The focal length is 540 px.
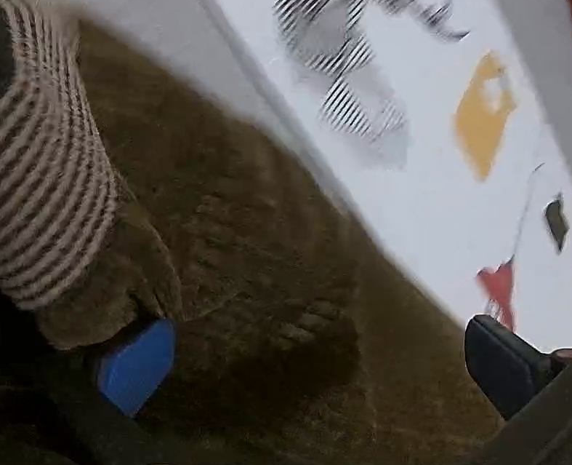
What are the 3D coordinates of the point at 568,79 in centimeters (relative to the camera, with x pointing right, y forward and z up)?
(35.7, 60.2, 19.0)

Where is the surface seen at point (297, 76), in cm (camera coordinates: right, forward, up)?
(0.5, 26.5, 7.8)

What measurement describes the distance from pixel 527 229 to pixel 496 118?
102 millimetres

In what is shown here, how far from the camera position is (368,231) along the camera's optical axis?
0.957 feet

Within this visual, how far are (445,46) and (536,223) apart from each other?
194 mm

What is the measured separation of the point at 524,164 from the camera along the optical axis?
0.459 m

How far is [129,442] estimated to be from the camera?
73mm

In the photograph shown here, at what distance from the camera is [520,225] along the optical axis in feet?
1.435

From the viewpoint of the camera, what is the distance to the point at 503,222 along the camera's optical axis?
411mm

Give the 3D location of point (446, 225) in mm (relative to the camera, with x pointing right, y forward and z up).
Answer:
(107, 350, 4)

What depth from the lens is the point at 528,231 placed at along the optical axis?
44.9 centimetres

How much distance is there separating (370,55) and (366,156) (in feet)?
0.213

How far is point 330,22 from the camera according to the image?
28.7cm

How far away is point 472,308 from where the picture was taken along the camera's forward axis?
36.2 centimetres

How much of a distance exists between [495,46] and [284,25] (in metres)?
0.274

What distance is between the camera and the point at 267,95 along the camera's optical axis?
0.821ft

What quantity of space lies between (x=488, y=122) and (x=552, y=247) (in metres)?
0.160
